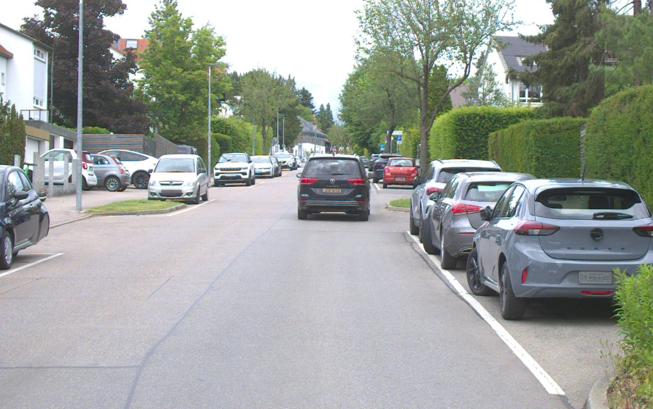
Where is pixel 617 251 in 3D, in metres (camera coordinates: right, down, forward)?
(2.86, 0.46, 13.14)

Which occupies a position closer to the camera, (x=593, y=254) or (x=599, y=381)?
(x=599, y=381)

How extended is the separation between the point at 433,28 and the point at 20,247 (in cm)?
2068

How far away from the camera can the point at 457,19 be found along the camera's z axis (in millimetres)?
37755

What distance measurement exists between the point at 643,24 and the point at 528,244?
889 inches

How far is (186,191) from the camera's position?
141ft

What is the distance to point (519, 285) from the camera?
13.3 metres

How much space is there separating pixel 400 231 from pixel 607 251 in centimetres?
1520

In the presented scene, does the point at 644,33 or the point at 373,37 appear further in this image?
the point at 373,37

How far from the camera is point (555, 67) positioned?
42.8 m

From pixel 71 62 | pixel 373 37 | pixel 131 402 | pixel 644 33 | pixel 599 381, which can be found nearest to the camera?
pixel 131 402

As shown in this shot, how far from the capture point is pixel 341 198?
1259 inches

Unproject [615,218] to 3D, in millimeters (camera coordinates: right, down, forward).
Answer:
(2845, 136, 13133)

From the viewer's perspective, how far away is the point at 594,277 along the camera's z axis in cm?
1309

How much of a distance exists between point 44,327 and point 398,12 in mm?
28054

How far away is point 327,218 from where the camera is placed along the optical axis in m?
32.3

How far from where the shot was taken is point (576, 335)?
41.3 feet

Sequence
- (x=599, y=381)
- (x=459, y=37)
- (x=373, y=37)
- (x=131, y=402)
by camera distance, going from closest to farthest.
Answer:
(x=131, y=402), (x=599, y=381), (x=459, y=37), (x=373, y=37)

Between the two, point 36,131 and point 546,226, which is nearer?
point 546,226

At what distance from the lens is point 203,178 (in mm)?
43254

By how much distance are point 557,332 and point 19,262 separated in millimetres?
9310

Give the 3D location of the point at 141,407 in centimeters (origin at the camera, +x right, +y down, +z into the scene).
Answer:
(-118, 128, 848)

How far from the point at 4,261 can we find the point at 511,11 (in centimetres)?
2276
